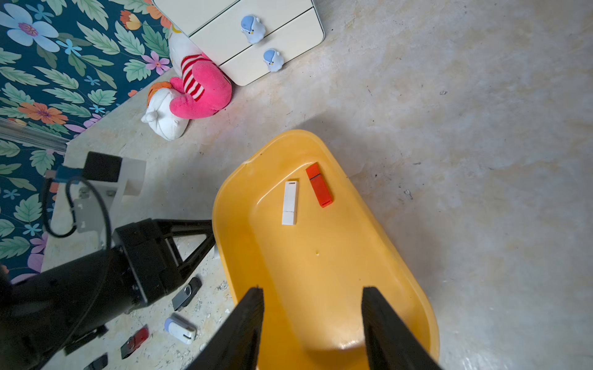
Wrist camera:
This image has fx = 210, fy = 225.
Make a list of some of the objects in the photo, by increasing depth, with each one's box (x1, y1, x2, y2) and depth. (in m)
- red usb stick: [306, 163, 333, 208], 0.262 m
- white usb stick: [282, 181, 298, 225], 0.278 m
- white drawer cabinet: [154, 0, 324, 86], 0.303 m
- pink plush toy: [169, 28, 232, 119], 0.339 m

